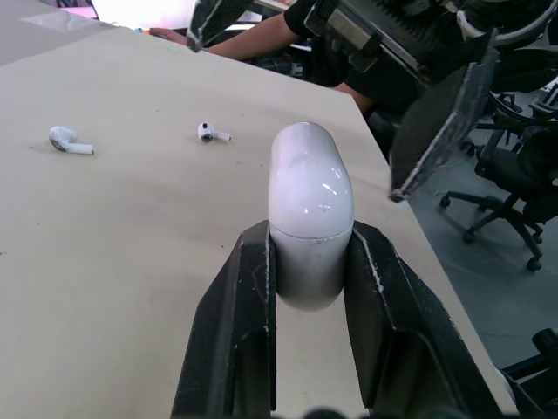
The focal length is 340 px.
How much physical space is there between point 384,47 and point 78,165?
0.190 m

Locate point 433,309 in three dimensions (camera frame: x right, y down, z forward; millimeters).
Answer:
(29, 19, 63)

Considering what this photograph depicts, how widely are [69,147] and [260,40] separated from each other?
78.3cm

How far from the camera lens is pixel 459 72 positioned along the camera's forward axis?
11.4 cm

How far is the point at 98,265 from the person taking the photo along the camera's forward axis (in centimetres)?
15.9

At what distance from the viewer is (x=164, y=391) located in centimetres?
12.4

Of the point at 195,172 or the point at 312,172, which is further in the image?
the point at 195,172

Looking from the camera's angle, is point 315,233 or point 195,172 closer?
point 315,233

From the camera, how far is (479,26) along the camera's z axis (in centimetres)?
12.6

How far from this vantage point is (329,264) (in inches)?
3.09

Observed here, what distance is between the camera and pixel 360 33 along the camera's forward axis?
0.136m

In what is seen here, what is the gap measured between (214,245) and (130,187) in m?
0.069

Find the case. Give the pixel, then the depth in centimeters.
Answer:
(309, 219), 7.4 centimeters

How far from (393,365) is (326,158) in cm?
4.8

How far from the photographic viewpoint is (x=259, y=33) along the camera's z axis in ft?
2.923

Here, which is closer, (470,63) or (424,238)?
(470,63)

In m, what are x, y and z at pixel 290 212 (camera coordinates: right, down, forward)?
(0.003, 0.001, 0.075)

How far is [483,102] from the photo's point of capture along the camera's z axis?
106mm
